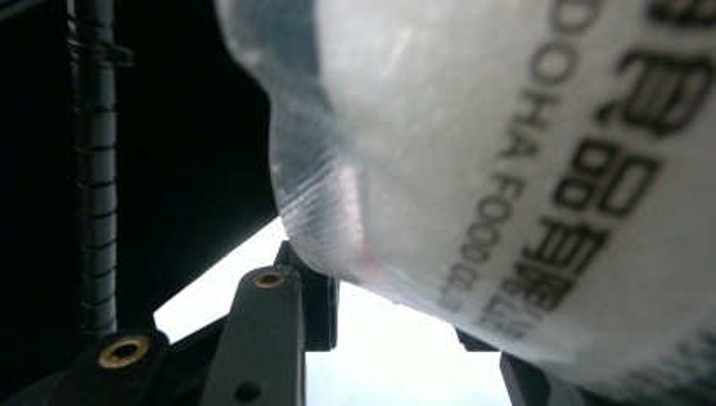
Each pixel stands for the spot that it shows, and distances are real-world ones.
[request] distance between point (201, 259) and point (382, 317)? Round it. Reply in plain English.
[reply] From point (201, 259) to point (382, 317) it is 24 cm.
[request] distance between point (237, 232) and point (433, 354)? Round it. Reply in plain English.
[reply] From point (237, 232) to point (433, 354) it is 27 cm.
[request] distance between point (215, 254) and point (272, 220)? Round it. Reply in plain English.
[reply] From point (215, 254) to point (272, 220) it is 8 cm.
[request] Determine whether point (237, 232) is positioned farther from the camera than point (382, 317). Yes or no?
[reply] yes
[request] What's the distance to point (215, 254) from the camera position? Round it. Reply in plain English.
[reply] From the viewpoint of this photo, point (215, 254) is 43 cm away.
[request] Looking at this photo, is point (201, 259) farther from the camera than point (433, 354)? Yes or no?
[reply] yes
[request] Is it more than 70 cm from the camera to point (269, 252)? Yes or no?
[reply] no
